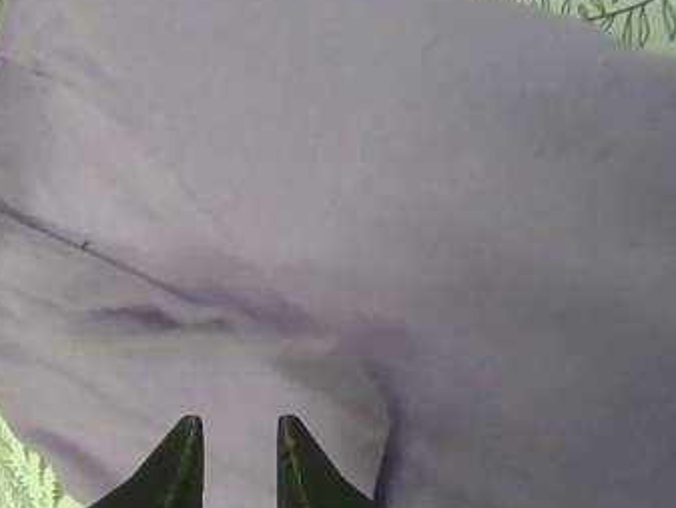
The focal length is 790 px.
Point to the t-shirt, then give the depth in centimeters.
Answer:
(506, 203), 16.0 centimeters

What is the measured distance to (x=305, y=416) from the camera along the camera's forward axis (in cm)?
19.7

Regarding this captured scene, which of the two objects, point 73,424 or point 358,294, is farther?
point 73,424

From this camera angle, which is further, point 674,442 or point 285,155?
point 285,155

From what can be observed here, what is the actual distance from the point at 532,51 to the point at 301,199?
63 mm

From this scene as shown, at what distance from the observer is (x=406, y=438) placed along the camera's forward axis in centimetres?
18.1

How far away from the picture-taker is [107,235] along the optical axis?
24.9cm

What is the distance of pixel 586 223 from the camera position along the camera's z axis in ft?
0.494

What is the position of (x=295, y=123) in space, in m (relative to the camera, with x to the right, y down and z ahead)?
(-0.010, -0.031, 0.191)

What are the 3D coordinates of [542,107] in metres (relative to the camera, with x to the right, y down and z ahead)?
(0.037, -0.027, 0.155)

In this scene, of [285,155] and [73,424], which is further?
[73,424]

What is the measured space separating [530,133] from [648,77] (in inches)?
0.85

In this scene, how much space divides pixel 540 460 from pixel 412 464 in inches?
1.26

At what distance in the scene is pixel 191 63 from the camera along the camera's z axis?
213mm

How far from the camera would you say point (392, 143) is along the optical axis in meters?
0.174

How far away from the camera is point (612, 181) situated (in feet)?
0.484

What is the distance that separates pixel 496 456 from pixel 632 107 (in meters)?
0.073

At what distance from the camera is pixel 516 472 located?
0.535ft
